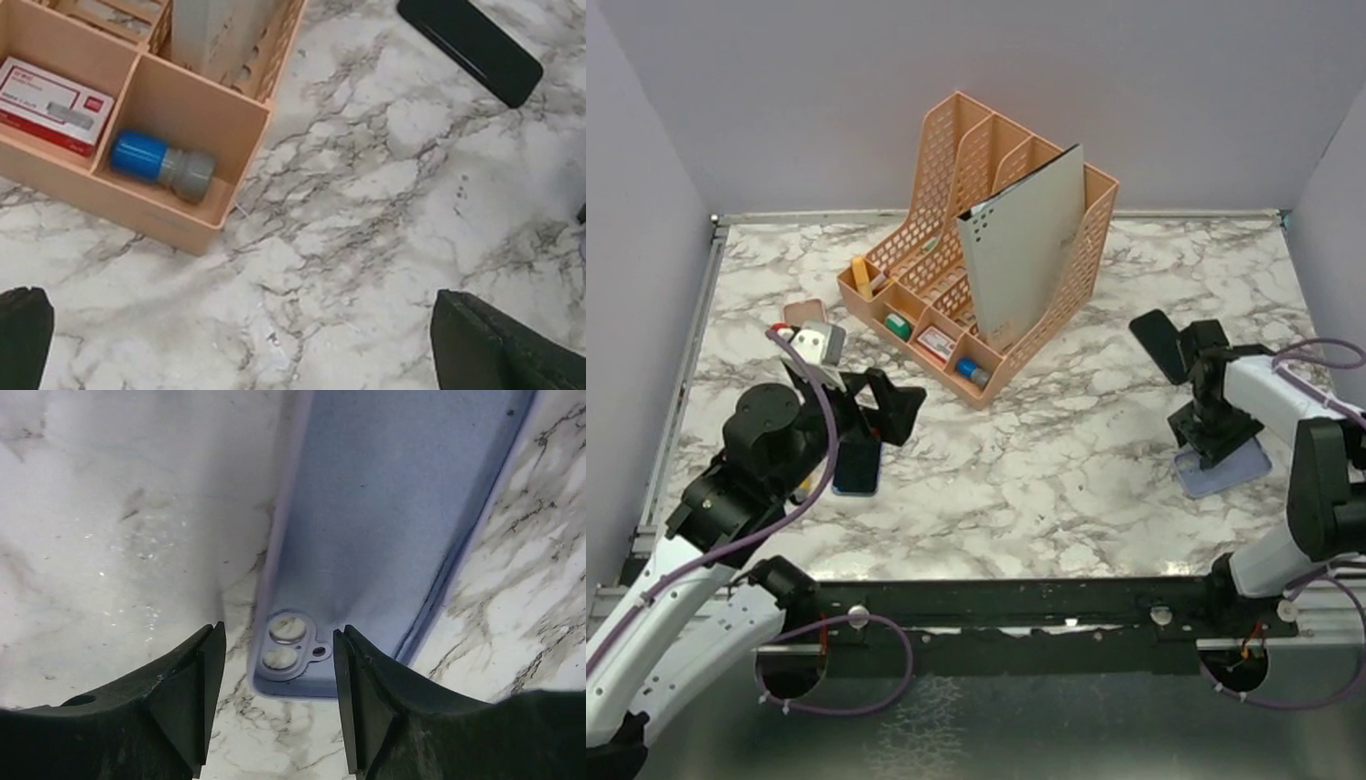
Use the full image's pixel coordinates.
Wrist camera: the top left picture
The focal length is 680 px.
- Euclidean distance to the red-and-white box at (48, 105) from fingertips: 11.7 inches
